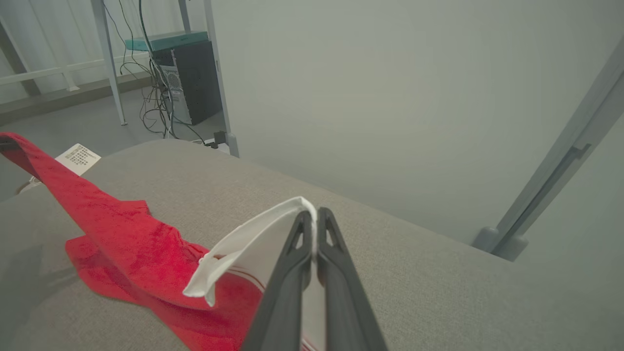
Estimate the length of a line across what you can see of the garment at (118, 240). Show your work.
Actual size ≈ 14.1 cm
Edge pixels: (90, 288), (143, 200)
Size in the image = √((143 − 90)² + (288 − 200)²) = 103 px
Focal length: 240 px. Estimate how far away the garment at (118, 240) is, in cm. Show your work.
Depth = focal length × actual size ÷ size in the image = 240 × 14.1 ÷ 103 = 32.9 cm
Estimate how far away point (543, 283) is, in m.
0.345
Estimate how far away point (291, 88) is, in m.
0.724
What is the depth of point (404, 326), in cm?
27.7
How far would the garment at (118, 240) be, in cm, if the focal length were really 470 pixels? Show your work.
Depth = focal length × actual size ÷ size in the image = 470 × 14.1 ÷ 103 = 64.3 cm
